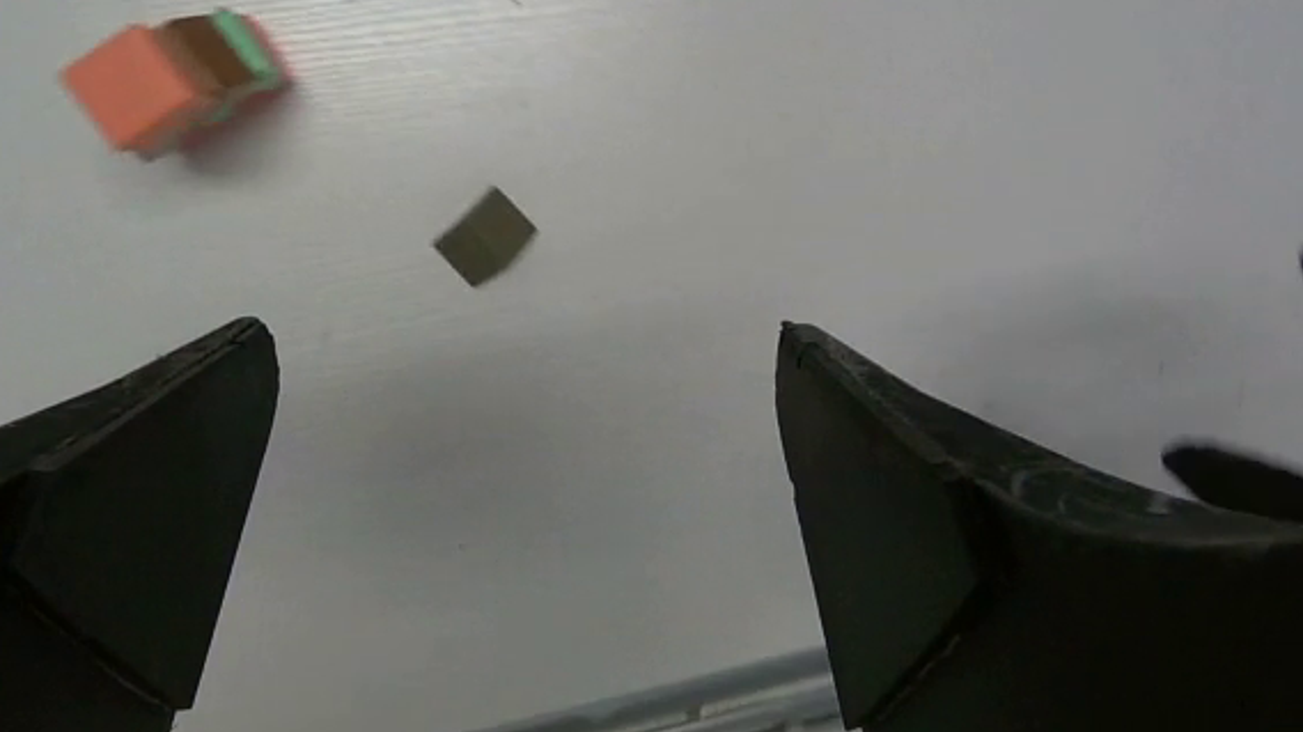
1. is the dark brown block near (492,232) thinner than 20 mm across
no
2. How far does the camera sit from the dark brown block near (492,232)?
Looks like 405 mm.
